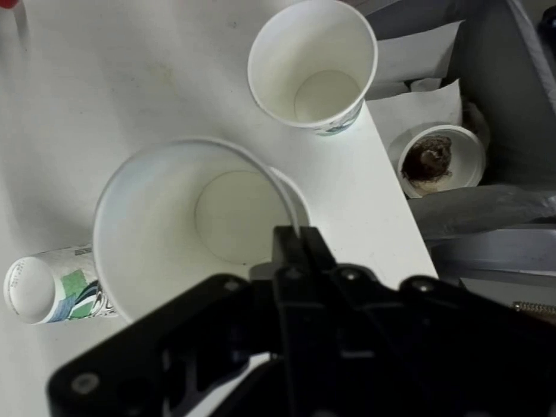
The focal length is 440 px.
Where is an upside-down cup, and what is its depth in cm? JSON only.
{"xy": [68, 289], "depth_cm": 38.2}
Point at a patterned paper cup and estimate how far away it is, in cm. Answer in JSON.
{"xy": [153, 220], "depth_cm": 23.3}
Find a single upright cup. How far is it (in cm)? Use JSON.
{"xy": [313, 53], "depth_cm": 36.7}
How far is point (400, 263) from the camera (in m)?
0.381
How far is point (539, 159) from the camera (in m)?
0.667
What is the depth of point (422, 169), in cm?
86.4
